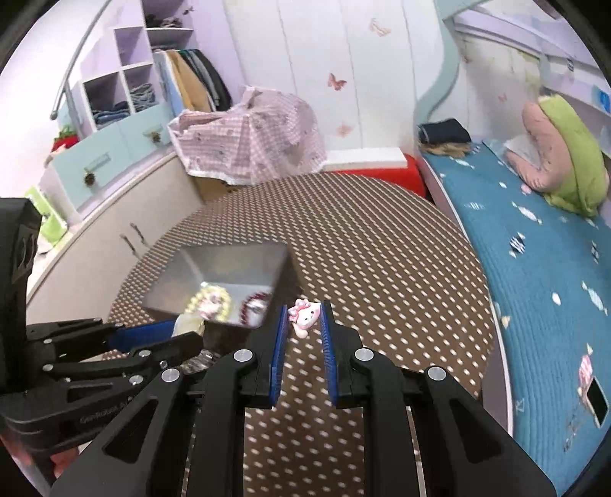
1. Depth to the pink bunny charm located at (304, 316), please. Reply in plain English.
The camera sees the pink bunny charm located at (304, 316) at a depth of 13.0 cm.
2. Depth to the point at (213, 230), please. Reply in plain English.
The camera sees the point at (213, 230) at a depth of 41.3 cm.
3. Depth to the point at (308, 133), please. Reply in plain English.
The camera sees the point at (308, 133) at a depth of 130.5 cm.
